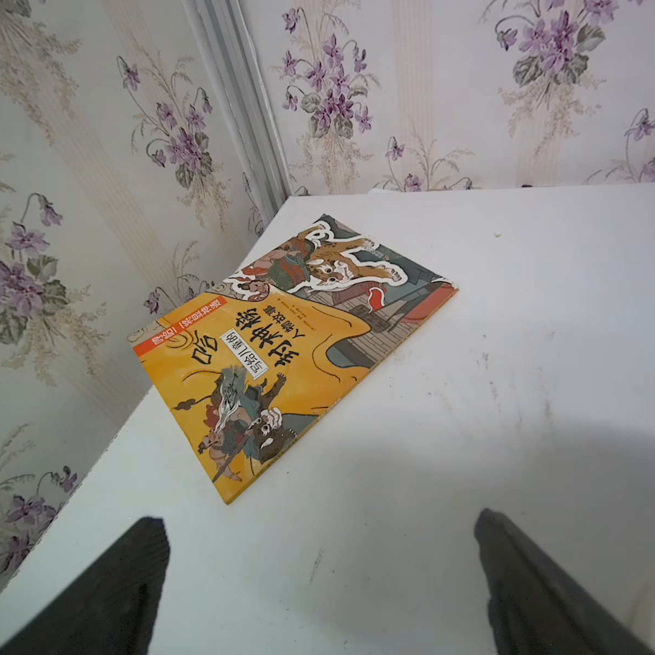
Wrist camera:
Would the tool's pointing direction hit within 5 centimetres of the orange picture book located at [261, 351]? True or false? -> false
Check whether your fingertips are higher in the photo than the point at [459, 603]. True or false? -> True.
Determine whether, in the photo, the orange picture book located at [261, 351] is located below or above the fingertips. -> In the photo, the orange picture book located at [261, 351] is above the fingertips.
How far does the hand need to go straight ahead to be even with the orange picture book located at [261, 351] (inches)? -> 7.5 inches ahead.
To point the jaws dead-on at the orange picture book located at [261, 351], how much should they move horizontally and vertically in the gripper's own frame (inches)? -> Move the gripper 1.9 inches left and 2.5 inches down.
